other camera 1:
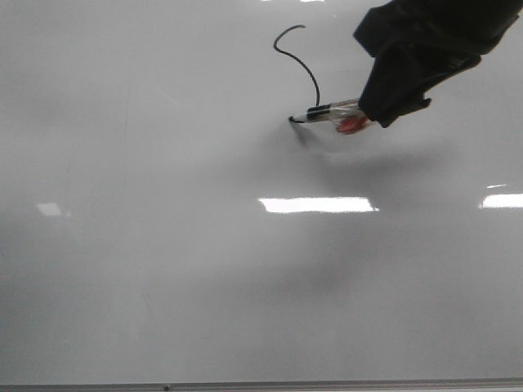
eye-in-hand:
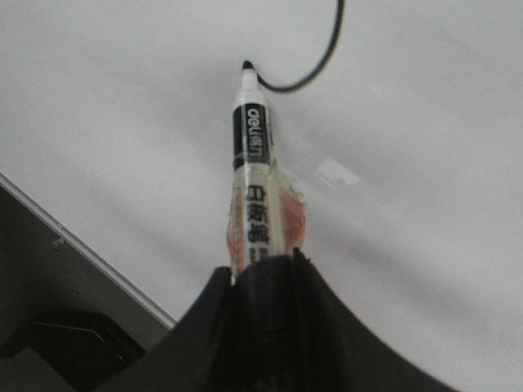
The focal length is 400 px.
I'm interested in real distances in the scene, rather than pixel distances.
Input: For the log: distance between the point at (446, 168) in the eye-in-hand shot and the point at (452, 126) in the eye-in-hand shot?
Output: 1.7 cm
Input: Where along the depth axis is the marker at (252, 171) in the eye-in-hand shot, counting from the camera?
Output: 13.1 cm
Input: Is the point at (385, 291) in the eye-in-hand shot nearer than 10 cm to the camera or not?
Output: nope
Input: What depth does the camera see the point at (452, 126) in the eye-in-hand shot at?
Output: 14.3 cm
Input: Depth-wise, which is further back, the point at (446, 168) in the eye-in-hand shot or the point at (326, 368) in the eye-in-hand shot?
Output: the point at (446, 168) in the eye-in-hand shot
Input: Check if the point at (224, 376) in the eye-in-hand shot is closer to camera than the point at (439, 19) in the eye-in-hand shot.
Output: yep
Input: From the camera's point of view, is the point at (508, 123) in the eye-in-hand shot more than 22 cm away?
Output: nope
